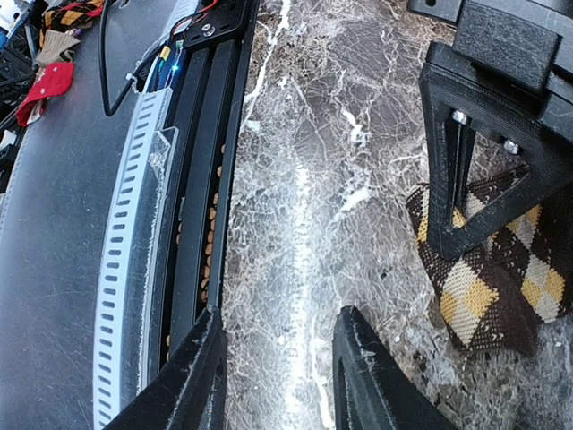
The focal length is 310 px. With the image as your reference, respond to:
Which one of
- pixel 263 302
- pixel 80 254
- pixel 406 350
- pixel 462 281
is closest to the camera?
pixel 462 281

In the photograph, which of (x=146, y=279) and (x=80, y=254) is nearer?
(x=146, y=279)

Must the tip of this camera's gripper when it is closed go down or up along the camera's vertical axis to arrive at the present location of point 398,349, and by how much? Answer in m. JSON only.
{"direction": "down", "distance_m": 0.039}

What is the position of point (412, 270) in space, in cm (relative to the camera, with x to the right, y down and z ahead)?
(7.0, 2.9, 14.8)

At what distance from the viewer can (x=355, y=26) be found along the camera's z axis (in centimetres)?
20.8

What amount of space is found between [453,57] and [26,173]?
0.544m

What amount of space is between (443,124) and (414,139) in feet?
0.235

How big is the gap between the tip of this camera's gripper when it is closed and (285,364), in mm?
95

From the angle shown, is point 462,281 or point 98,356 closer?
point 462,281

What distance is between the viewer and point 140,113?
0.273m

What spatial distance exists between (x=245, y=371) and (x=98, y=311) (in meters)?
0.143

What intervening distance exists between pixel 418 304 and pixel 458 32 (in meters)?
0.126

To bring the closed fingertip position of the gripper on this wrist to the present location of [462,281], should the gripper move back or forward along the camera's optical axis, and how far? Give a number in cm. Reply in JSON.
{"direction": "forward", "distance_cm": 3.2}

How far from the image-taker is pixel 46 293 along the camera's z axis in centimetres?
26.3

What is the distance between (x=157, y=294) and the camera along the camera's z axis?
0.204 metres

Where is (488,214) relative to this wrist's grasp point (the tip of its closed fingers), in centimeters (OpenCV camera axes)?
(7.9, -3.0, 1.7)

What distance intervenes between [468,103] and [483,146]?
0.086 meters

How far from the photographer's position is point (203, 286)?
19.5 centimetres

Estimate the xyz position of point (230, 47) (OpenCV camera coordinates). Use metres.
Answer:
(-0.044, -0.156, 0.253)

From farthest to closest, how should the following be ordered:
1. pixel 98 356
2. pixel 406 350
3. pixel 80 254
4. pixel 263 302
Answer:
1. pixel 80 254
2. pixel 98 356
3. pixel 263 302
4. pixel 406 350

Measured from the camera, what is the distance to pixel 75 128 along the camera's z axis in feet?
1.083

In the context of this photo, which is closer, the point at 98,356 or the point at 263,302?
the point at 263,302

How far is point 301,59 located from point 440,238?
0.561 ft

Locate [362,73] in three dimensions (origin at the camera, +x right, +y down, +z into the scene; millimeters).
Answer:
(59, -99, 193)

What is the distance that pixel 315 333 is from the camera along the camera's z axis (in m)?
0.158

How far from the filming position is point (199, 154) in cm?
22.7

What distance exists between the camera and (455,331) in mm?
111
